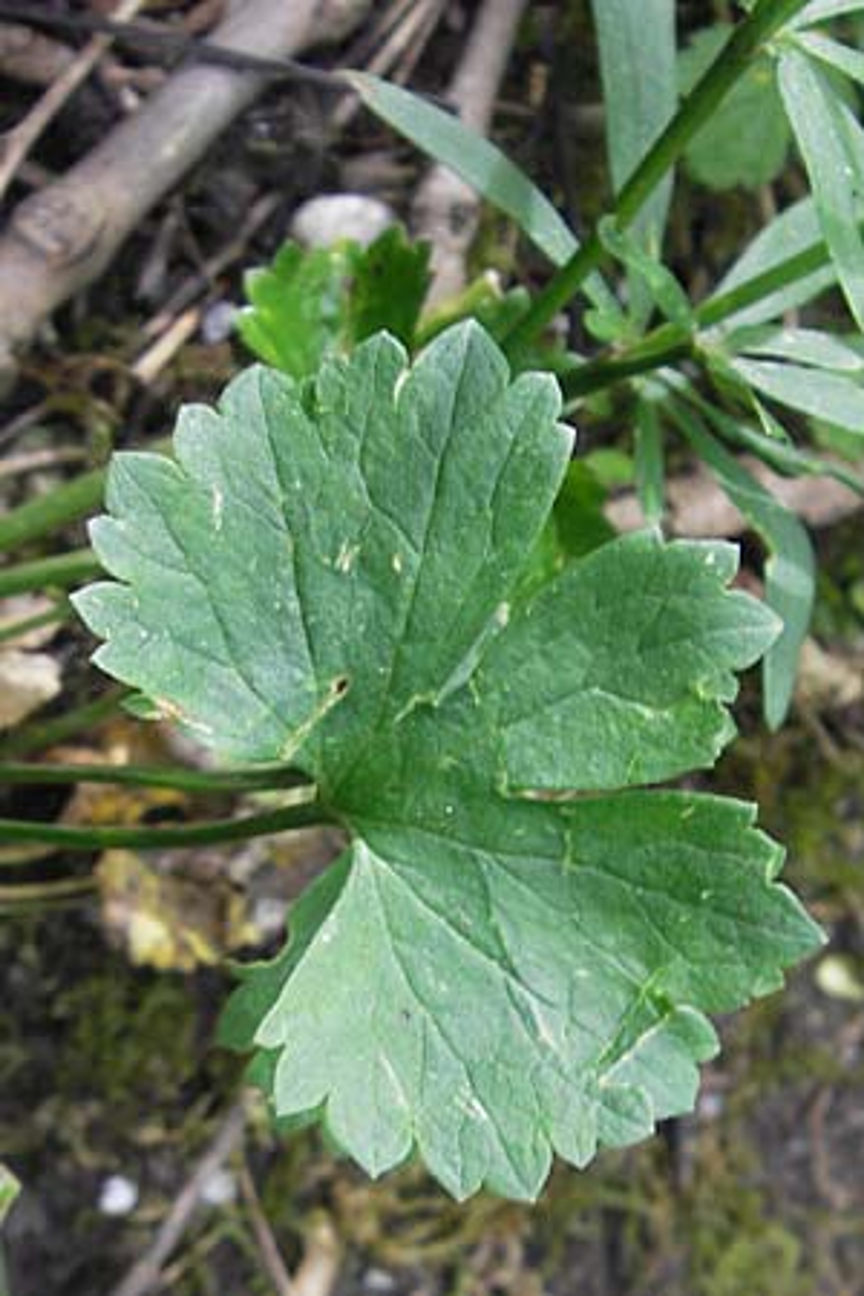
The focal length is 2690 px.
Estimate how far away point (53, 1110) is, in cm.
25.0
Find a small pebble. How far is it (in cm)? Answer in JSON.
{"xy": [341, 220], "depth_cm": 25.0}
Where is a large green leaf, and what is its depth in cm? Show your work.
Location: (450, 758)
Edges: (286, 378), (614, 1139)
Apparent span = √((614 - 286)² + (1139 - 378)²) = 829 px
True span ≈ 5.9 cm
Distance = focal length × true span / apparent span = 2690 × 5.9 / 829 = 19.1 cm
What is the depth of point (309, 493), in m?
0.19
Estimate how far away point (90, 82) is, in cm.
24.1
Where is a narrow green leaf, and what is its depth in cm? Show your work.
Location: (779, 563)
Edges: (684, 407), (784, 718)
Apparent span = √((784 - 684)² + (718 - 407)²) = 327 px
True span ≈ 2.7 cm
Distance = focal length × true span / apparent span = 2690 × 2.7 / 327 = 22.2 cm
